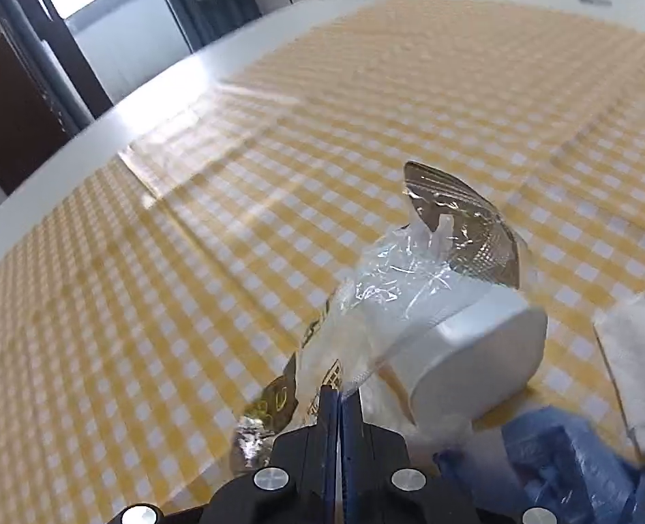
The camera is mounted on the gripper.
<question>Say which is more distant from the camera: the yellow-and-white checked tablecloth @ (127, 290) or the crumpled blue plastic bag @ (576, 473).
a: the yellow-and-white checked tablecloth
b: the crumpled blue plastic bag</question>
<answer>a</answer>
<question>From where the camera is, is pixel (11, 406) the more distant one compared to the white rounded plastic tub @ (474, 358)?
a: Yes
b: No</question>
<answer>a</answer>
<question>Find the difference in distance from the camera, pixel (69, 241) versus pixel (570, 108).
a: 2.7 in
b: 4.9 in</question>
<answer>b</answer>
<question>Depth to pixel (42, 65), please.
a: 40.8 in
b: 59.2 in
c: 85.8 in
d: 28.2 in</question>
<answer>c</answer>
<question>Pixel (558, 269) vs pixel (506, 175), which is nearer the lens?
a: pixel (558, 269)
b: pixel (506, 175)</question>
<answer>a</answer>
